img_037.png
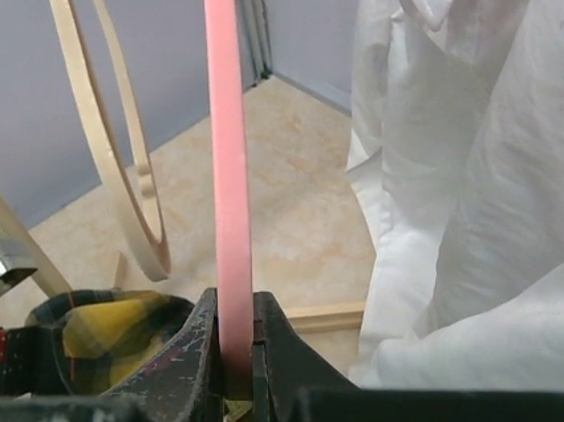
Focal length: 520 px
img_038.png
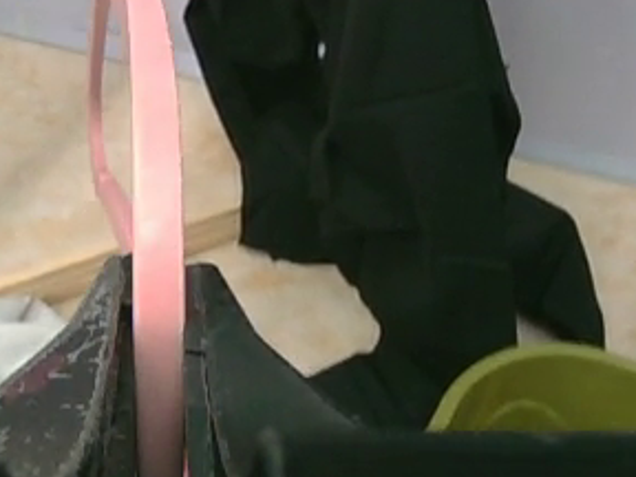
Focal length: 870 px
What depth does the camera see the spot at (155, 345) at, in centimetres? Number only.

11.5

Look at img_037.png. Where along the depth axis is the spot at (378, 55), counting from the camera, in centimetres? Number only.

49.3

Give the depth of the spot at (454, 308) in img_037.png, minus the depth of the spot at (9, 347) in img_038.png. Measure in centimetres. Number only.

-33.9

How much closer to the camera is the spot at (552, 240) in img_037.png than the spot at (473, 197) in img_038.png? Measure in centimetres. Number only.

27.9

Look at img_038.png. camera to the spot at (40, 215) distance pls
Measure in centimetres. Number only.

86.8

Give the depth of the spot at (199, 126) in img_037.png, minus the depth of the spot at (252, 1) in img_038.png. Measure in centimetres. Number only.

16.5

